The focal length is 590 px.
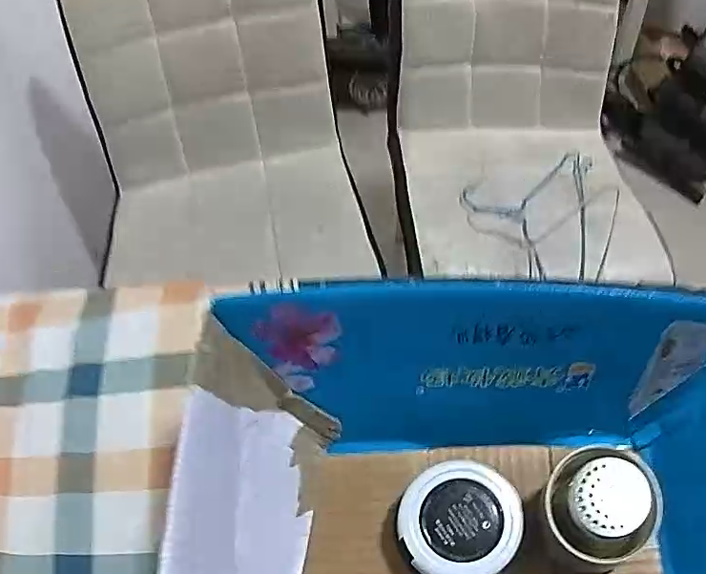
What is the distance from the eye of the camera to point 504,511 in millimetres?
302

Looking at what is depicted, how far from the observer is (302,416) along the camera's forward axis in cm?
34.0

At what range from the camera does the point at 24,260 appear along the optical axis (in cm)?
90.5

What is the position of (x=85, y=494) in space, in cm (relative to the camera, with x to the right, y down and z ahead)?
(-18.0, 12.9, 34.3)

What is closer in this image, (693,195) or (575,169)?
(575,169)

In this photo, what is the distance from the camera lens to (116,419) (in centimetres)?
37.5

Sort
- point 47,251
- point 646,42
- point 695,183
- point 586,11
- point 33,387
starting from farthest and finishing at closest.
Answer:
1. point 646,42
2. point 695,183
3. point 47,251
4. point 586,11
5. point 33,387

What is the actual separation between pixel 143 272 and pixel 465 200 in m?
0.507

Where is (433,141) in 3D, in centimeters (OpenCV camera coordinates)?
(13.7, -25.8, 99.8)

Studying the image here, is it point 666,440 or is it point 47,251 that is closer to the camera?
point 666,440

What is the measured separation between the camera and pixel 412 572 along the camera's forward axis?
30.7 cm

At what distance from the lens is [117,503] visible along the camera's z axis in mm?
339

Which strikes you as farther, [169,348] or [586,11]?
[586,11]

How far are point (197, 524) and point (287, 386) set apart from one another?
101 mm

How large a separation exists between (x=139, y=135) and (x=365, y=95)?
960 mm

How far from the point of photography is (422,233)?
86.1cm

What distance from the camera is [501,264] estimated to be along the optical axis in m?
0.824

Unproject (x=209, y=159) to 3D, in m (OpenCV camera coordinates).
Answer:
(-0.244, -0.229, 0.983)

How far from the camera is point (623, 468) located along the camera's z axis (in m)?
0.280

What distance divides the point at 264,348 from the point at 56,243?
2.915ft

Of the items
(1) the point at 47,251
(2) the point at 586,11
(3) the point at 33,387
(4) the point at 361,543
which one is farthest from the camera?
(1) the point at 47,251

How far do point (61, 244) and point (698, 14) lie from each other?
223.2cm

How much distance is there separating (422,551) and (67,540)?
230mm
